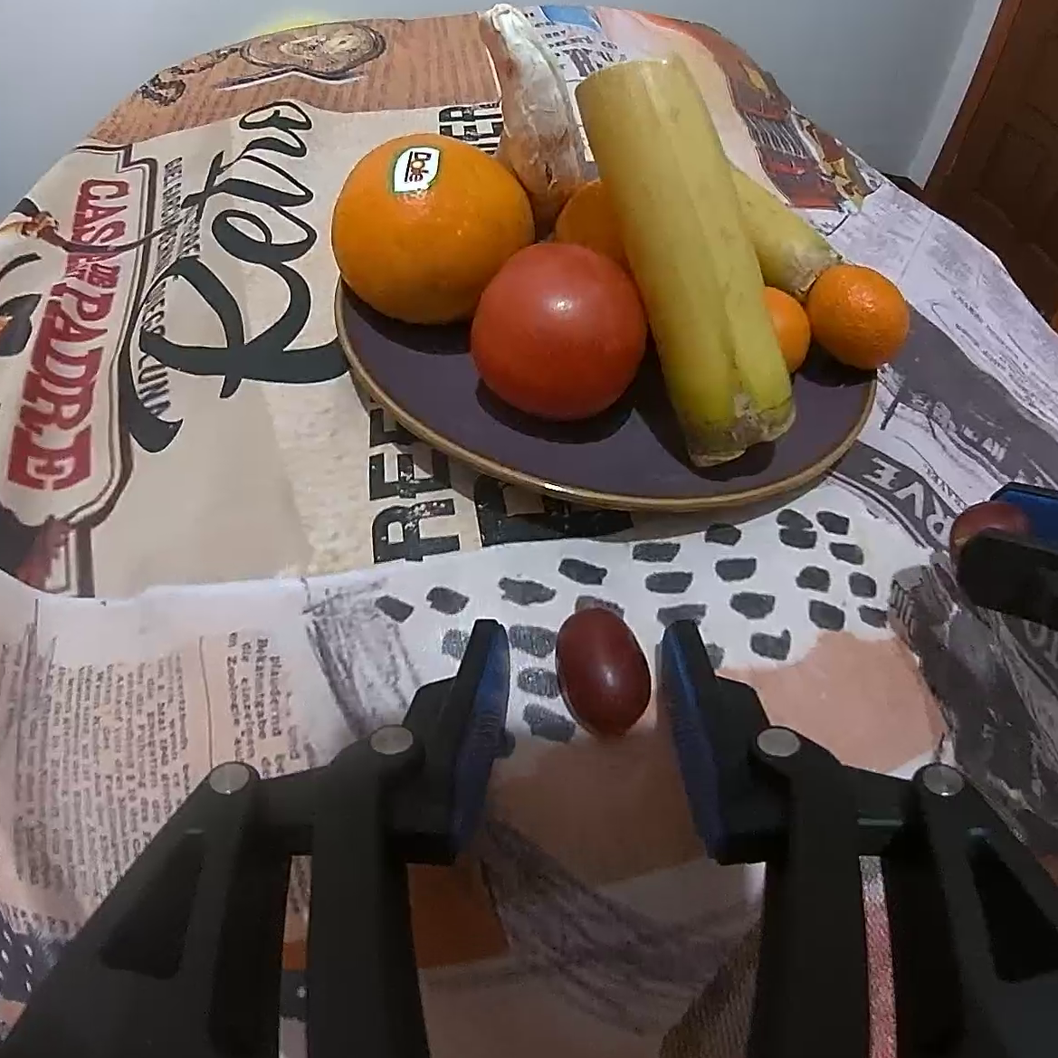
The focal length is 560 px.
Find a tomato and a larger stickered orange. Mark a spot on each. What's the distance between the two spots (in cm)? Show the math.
Tomato: pixel (559, 329), depth ≈ 13.2 cm
Larger stickered orange: pixel (429, 219), depth ≈ 13.6 cm
Difference in the image plane ≈ 5.1 cm
Depth difference = 13.6 - 13.2 = 0.4 cm
Straight-line distance = √(difference in the image plane² + depth difference²) = √(5.1² + 0.4²) = 5.1 cm
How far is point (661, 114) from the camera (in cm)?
11.2
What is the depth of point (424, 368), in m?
0.159
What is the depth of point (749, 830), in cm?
6.3
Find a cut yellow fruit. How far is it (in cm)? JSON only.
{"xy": [665, 170], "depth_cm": 11.7}
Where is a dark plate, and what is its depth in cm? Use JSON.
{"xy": [624, 456], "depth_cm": 15.3}
